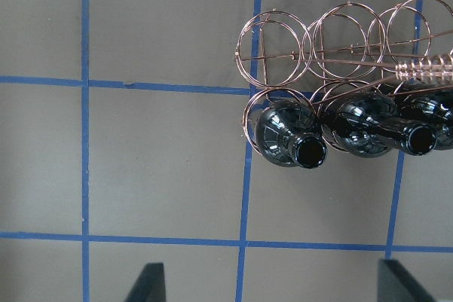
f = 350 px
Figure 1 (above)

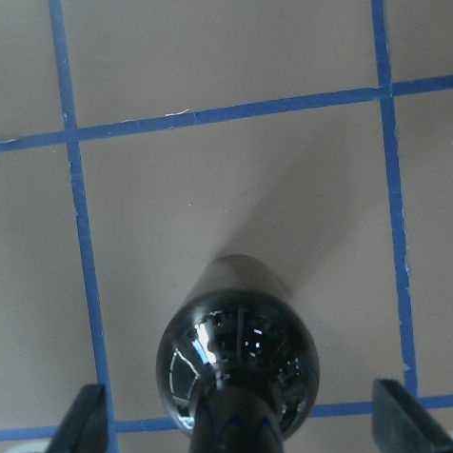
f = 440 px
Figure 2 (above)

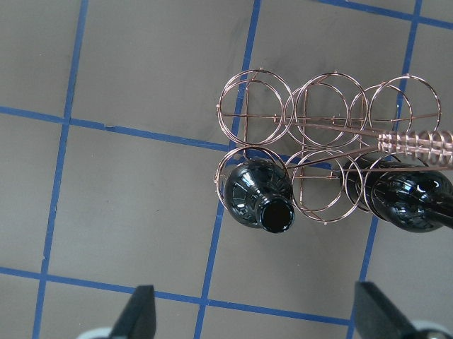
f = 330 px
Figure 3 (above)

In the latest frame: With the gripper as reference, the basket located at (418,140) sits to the right.
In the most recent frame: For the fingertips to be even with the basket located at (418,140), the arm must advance 21mm.
